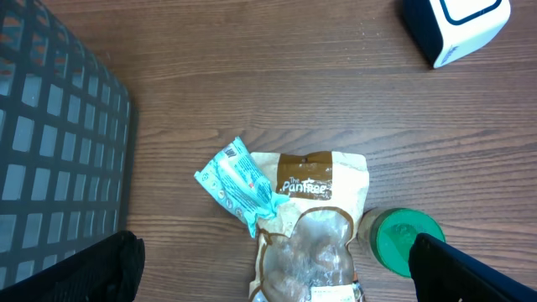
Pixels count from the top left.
Counting everything to the gripper's left as seen by the camera, is the mint-green packet @ <232, 179> one of the things counted? Answer in JSON. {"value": "yes"}
Imagine arms parked at each side of the frame. Which arm, left or right, would need to stretch more to reach the ribbed green lid? Answer in JSON. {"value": "left"}
Would the ribbed green lid appear on the left or right if this photo were shown unmirrored? Answer in JSON. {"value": "right"}
